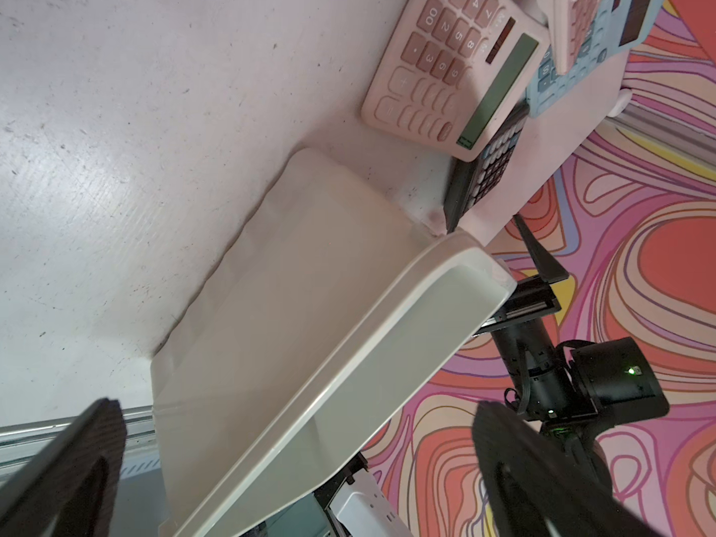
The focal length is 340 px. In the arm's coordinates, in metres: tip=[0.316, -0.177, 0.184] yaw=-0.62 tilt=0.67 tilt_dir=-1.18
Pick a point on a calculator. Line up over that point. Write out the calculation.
Calculator: at (464, 51)
Going straight down, the gripper lands at: (151, 135)
Error right in the image ≈ 0.234 m
Error up in the image ≈ 0.003 m
Image right, in the arm's axes = (cos(yaw), sin(yaw)) = (cos(-0.62), sin(-0.62)) = (0.814, -0.581)
Image up, in the arm's axes = (-sin(yaw), cos(yaw)) = (0.581, 0.814)
Move = error right · image right + error up · image up = 0.234 · (0.814, -0.581) + 0.003 · (0.581, 0.814) = (0.192, -0.134) m
Goal = tip + move = (0.316, -0.177) + (0.192, -0.134) = (0.508, -0.311) m
Distance to move = √(0.192² + (-0.134)²) = 0.234 m
Already lined up (within 0.02 m)? 0.234 ≥ 0.02, so no
